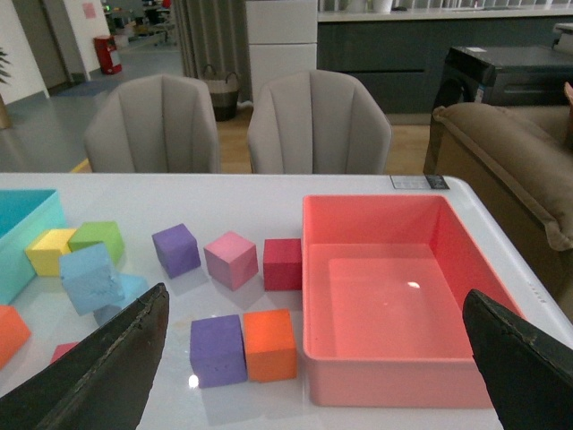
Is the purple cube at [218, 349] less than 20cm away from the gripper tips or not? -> Nope.
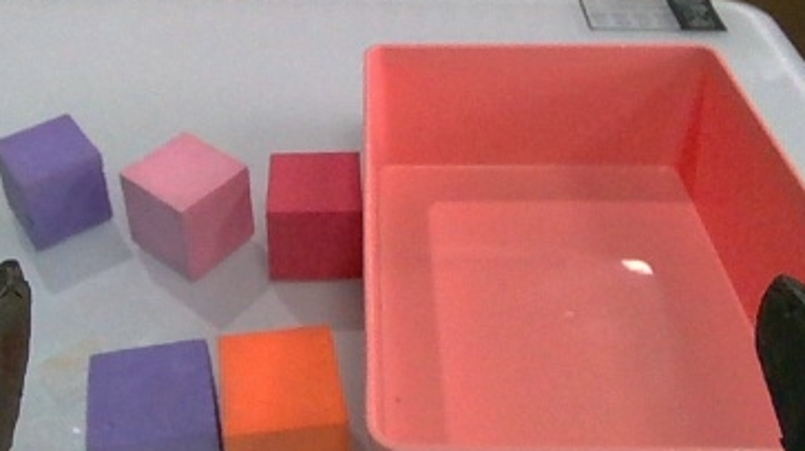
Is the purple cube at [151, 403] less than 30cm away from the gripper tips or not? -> Nope.
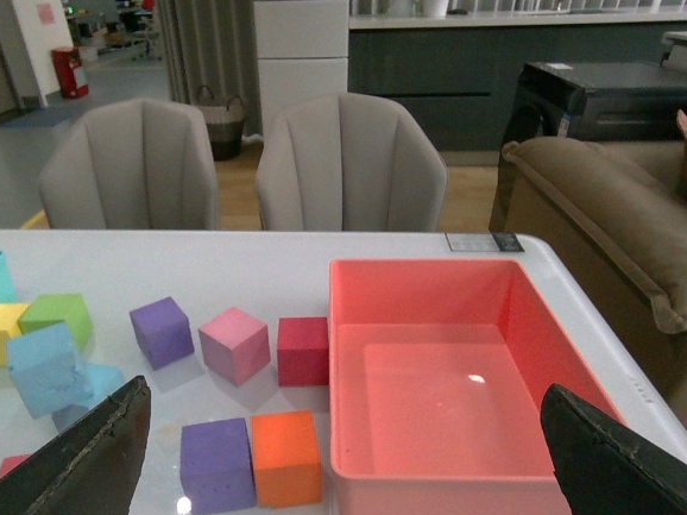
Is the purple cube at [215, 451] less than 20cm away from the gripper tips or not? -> Nope.
